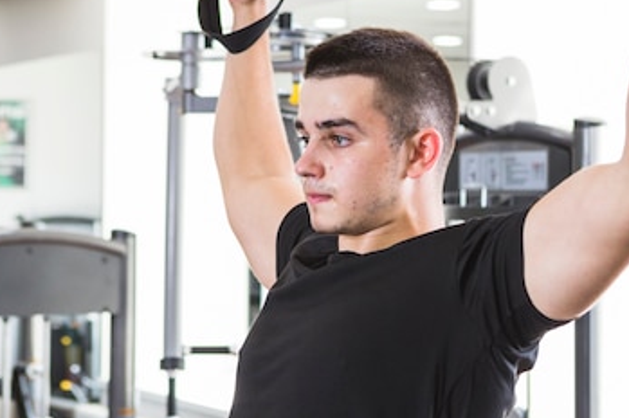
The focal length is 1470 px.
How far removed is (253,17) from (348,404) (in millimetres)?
623

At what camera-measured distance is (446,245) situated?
1435mm

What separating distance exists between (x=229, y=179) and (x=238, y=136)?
0.06 metres

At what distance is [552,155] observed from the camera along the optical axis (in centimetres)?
368

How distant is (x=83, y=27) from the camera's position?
7364 millimetres

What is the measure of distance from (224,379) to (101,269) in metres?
2.52

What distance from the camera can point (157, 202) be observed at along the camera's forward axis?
705 cm

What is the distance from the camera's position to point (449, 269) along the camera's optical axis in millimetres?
1411

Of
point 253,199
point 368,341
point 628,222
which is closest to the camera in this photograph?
point 628,222

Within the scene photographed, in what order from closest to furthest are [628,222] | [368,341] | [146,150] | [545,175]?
1. [628,222]
2. [368,341]
3. [545,175]
4. [146,150]

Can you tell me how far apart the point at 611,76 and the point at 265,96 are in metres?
2.73

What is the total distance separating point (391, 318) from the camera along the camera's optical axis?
1412 millimetres

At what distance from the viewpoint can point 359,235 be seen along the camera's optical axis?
1.50 m

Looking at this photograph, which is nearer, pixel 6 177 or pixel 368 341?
pixel 368 341

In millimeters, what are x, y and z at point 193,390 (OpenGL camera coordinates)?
(-524, -786, -6422)

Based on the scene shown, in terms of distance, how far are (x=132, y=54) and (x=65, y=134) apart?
2.14 feet

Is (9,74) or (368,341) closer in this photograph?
(368,341)

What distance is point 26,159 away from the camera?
7.86m

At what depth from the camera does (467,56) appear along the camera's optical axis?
4.66 metres

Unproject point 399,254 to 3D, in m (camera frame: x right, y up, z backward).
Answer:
(0.08, -0.05, -1.46)

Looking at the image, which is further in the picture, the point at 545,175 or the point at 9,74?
the point at 9,74

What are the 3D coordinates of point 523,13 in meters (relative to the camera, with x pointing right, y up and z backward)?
(0.66, 0.62, -4.62)

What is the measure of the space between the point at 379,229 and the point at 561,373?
3.06 meters
